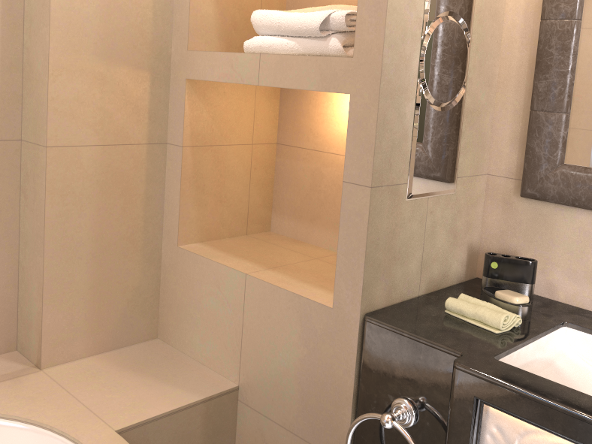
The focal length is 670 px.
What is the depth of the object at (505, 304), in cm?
155.2
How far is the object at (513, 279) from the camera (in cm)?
164.0
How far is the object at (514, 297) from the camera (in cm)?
153.1
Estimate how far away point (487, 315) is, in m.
1.46
